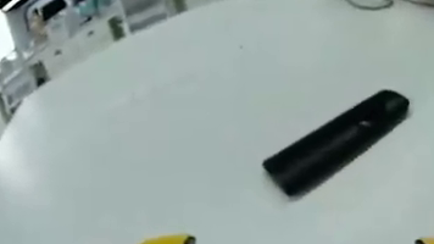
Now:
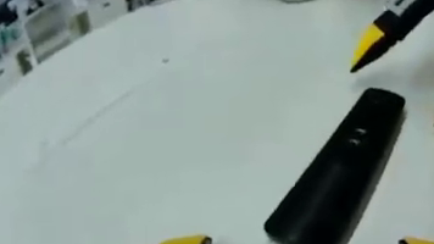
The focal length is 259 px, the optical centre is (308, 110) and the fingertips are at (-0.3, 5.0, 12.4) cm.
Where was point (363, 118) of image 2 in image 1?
[367, 114]
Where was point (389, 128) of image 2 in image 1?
[387, 125]
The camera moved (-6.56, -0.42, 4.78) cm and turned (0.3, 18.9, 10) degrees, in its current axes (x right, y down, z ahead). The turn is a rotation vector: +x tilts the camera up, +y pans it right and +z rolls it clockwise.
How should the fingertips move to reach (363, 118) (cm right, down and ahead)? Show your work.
In image 1: (367, 114)
Lens distortion: small
Corrected for the turn = (367, 114) rotated by (-0.3, -18.9, -10) degrees = (281, 113)
Parallax in x = 281 - 363 = -82 px
Pixels from centre = 281 - 308 = -27 px
Depth = (focal length · move right - pixels from centre · move ahead) / parallax = (259 · (-6.56) - (-27) · 4.78) / (-82) = (-1699.04 - (-129.06)) / (-82) = -1569.98 / (-82) = 19.1 cm
Right of the camera = (x - centre x) · depth / focal length = (363 - 308) · 19.1 / 259 = 4.1 cm
Down from the camera = (y - centre y) · depth / focal length = (118 - 110) · 19.1 / 259 = 0.6 cm
From the fingertips = (right, down, depth) - fingertips = (4.1, 0.6, 19.1) - (-0.3, 5.0, 12.4) = (4.4, -4.4, 6.7) cm
Between the fingers? no
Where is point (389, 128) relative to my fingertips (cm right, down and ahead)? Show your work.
In image 1: (387, 125)
Lens distortion: small
Corrected for the turn = (387, 125) rotated by (-0.3, -18.9, -10) degrees = (301, 120)
Parallax in x = 301 - 389 = -88 px
Pixels from centre = 301 - 308 = -7 px
Depth = (focal length · move right - pixels from centre · move ahead) / parallax = (259 · (-6.56) - (-7) · 4.78) / (-88) = (-1699.04 - (-33.46)) / (-88) = -1665.58 / (-88) = 18.9 cm
Right of the camera ≈ 6.1 cm
Down from the camera ≈ 1.4 cm
From the fingertips = (right, down, depth) - fingertips = (6.1, 1.4, 18.9) - (-0.3, 5.0, 12.4) = (6.4, -3.6, 6.5) cm
Between the fingers? no
